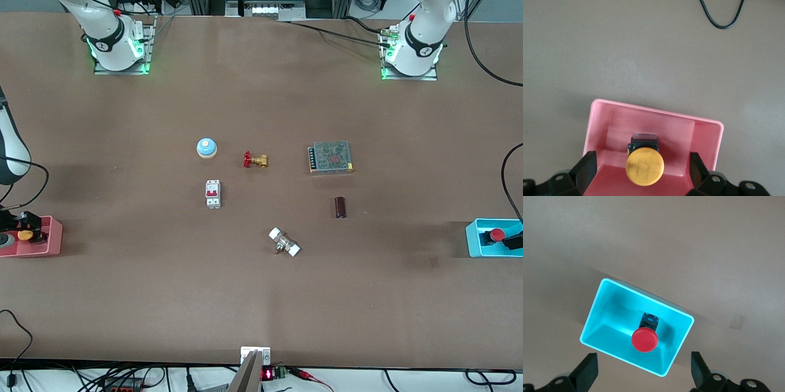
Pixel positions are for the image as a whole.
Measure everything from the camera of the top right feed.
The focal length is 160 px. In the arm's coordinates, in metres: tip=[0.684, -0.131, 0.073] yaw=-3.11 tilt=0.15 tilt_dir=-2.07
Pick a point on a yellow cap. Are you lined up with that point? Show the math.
Yellow cap: pixel (644, 166)
Spot straight below the gripper: (644, 156)
Error right in the picture ≈ 0.000 m
Error up in the picture ≈ -0.007 m
Picture right, in the arm's axes = (cos(yaw), sin(yaw)) = (cos(-3.11), sin(-3.11)) = (-1.000, -0.032)
Picture up, in the arm's axes = (-sin(yaw), cos(yaw)) = (0.032, -1.000)
Move = error right × picture right + error up × picture up = 0.000 × (-1.000, -0.032) + (-0.007) × (0.032, -1.000) = (0.000, 0.007) m
Goal = tip + move = (0.684, -0.131) + (0.000, 0.007) = (0.684, -0.124) m
Distance to move = √(0.000² + 0.007²) = 0.007 m
Lined up (within 0.02 m)? 0.007 < 0.02, so yes
